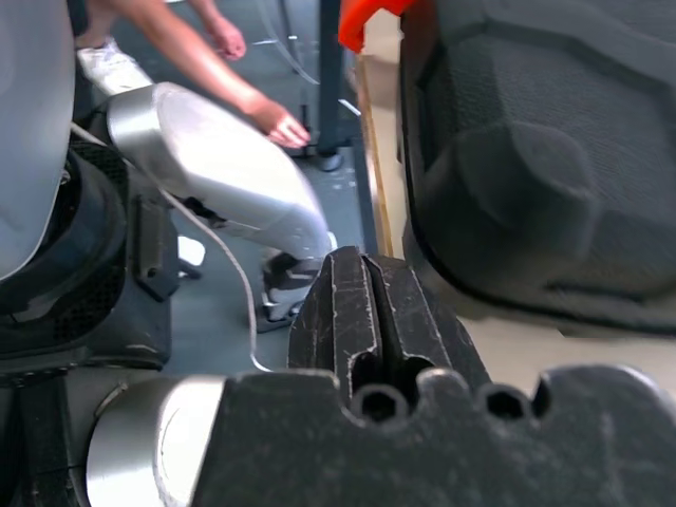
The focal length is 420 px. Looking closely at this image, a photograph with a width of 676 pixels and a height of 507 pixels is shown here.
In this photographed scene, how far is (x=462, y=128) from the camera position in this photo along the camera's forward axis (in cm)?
11.5

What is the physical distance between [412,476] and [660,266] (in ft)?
0.361

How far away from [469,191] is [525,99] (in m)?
0.026

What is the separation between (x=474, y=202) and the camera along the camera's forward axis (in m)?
0.107

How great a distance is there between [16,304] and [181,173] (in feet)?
0.518

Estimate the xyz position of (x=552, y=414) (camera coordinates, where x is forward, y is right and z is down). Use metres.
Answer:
(0.045, 0.024, 0.018)

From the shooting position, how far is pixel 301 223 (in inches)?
18.31

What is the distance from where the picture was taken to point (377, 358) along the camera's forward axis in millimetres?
63

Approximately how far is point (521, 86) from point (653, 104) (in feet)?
0.141

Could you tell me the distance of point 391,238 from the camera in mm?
171

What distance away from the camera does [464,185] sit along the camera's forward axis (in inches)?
4.27

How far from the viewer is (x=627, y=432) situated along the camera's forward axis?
0.044 m

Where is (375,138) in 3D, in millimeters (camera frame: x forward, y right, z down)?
(198, 20, -53)

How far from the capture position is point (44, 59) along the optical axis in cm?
13.9

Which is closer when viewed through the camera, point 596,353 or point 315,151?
point 596,353

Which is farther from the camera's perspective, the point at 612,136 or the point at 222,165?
the point at 222,165

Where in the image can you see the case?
(549, 147)

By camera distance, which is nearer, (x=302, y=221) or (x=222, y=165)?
(x=222, y=165)
